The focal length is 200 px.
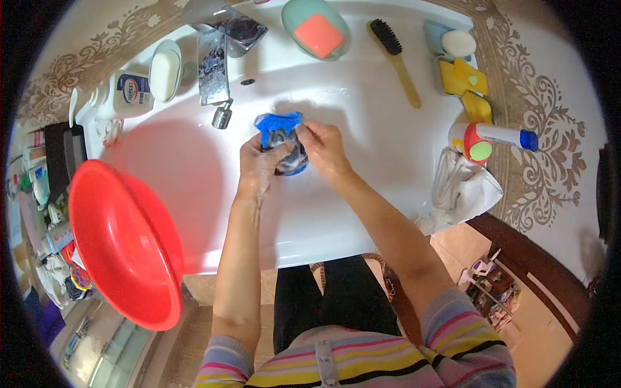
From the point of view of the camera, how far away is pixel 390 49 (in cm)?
26.5

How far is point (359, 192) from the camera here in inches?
12.15

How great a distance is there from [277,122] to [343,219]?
236 millimetres

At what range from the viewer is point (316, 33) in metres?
0.216

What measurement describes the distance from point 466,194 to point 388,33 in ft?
1.030

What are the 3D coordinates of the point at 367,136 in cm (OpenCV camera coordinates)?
(13.0, -13.1, 42.5)

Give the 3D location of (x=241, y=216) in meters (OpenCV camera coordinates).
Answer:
(-0.102, 0.034, 0.285)

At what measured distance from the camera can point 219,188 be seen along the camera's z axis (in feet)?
1.575

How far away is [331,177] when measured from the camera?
313 mm

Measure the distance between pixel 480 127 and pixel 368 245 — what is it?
32.9 centimetres

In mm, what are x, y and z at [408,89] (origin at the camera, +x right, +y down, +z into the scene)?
(188, -199, 306)

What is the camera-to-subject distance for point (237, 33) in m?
0.132

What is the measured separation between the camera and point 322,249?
386mm

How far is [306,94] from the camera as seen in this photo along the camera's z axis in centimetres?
41.8

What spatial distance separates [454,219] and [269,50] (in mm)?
475

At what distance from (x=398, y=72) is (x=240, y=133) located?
370 millimetres

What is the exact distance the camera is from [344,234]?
0.398m

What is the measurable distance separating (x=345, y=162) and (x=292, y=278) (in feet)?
1.706
